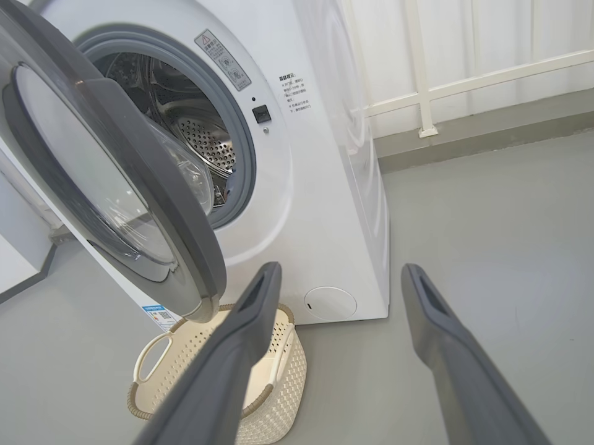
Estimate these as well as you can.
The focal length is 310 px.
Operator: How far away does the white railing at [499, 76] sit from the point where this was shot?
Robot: 97 cm
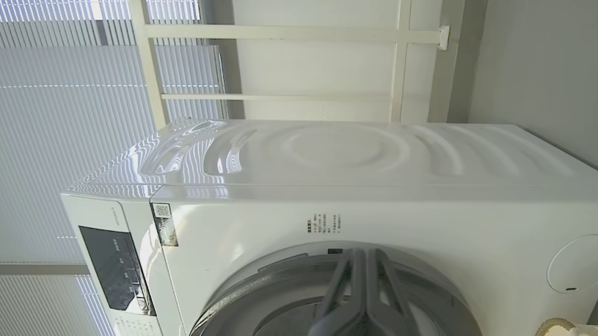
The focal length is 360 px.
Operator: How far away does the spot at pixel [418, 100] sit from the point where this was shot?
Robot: 119 cm
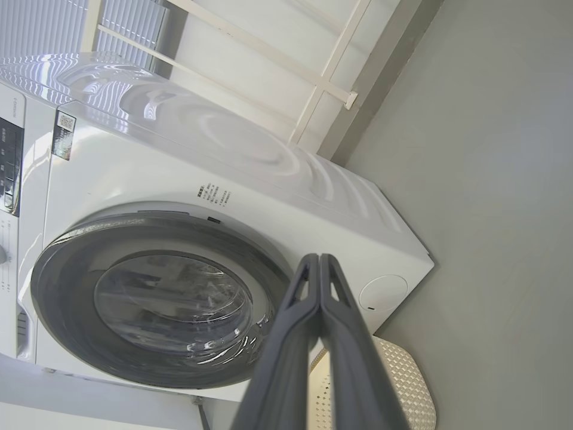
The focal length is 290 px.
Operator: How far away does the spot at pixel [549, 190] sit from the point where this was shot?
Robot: 42 cm
